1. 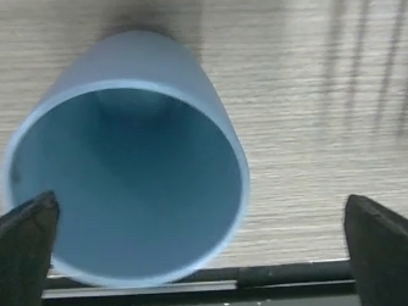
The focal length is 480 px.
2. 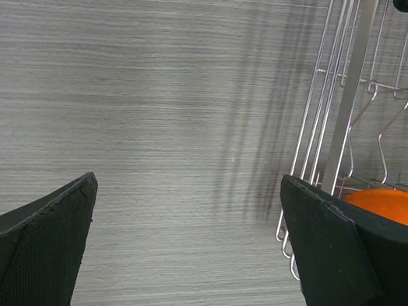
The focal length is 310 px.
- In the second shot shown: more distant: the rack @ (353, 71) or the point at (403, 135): the point at (403, 135)
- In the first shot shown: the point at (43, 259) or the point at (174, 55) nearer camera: the point at (43, 259)
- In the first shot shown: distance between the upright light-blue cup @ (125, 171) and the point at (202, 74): 2 inches
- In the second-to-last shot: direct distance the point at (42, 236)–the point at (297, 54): 6 inches
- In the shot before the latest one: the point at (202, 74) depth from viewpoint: 8 inches
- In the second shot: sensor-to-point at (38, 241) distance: 4 inches
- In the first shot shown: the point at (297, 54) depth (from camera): 10 inches
